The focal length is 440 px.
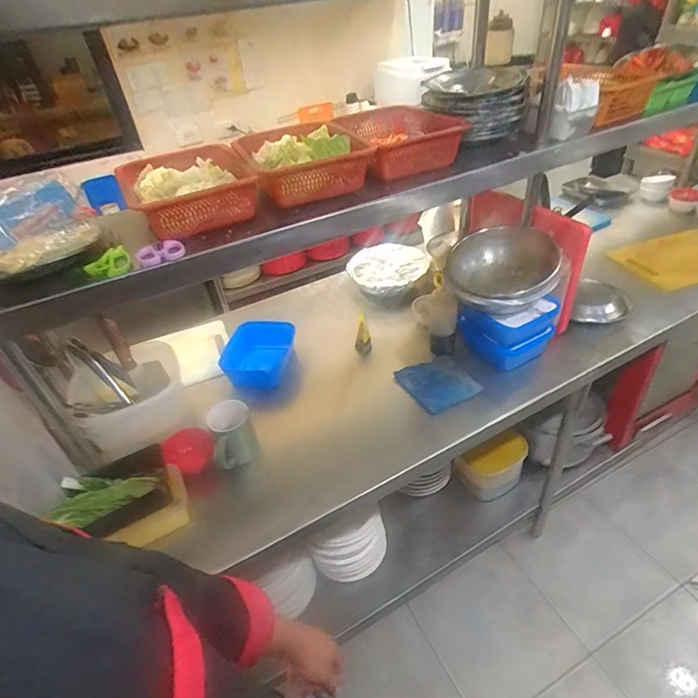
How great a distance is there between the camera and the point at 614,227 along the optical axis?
1.792 meters

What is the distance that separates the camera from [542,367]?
1.085 m

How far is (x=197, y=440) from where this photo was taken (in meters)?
0.942

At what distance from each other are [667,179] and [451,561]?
62.46 inches

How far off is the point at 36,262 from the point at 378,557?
1087 mm

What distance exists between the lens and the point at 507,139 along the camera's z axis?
1.033 m

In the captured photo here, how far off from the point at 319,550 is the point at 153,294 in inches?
31.56

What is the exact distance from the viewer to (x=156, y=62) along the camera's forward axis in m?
1.866

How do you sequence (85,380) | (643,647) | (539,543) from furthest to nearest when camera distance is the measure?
(539,543) → (643,647) → (85,380)

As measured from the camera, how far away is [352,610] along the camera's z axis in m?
1.290

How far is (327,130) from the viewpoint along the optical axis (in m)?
0.944

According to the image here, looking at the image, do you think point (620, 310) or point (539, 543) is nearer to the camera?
point (620, 310)

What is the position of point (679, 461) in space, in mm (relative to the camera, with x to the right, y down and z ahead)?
(1311, 446, 1762)

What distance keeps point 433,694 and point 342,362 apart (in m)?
0.988

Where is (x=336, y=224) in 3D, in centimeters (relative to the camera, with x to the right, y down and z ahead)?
(-2.3, -22.5, 80.5)

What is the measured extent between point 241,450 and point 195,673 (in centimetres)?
71.2

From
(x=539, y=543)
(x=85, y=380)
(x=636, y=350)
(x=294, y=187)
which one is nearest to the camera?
(x=294, y=187)

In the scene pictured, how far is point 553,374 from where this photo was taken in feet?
3.471

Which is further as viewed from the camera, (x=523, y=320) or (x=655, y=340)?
(x=655, y=340)

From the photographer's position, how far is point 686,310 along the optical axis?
1211 mm

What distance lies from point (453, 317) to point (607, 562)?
1.100m

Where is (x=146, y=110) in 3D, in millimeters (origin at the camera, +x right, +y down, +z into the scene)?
(-1031, -1214, 2264)

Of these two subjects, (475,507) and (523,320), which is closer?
(523,320)
